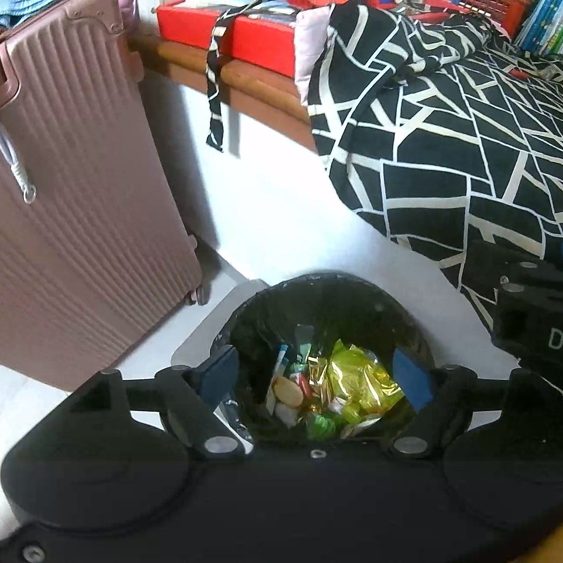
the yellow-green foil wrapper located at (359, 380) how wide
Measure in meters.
around 0.083 m
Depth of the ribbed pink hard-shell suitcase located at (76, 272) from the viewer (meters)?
around 0.438 m
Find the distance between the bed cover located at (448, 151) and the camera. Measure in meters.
around 0.235 m
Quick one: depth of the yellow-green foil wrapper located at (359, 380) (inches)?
around 20.5 in
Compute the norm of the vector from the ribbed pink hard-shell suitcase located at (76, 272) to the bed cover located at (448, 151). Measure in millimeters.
around 564 mm
